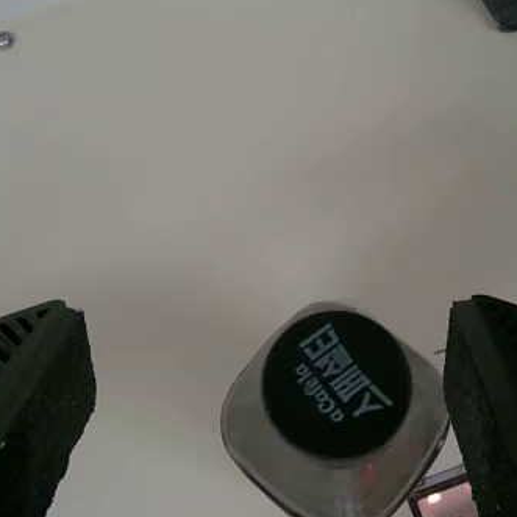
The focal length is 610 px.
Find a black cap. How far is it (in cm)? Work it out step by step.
Location: (338, 388)
Opposite edges: (263, 385), (411, 385)
Apparent span = 411 - 263 = 148 px
True span ≈ 3.7 cm
Depth = focal length · true span / apparent span = 610 · 3.7 / 148 = 15.2 cm
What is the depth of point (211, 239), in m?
0.353
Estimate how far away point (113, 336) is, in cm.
33.4
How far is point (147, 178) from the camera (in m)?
0.370
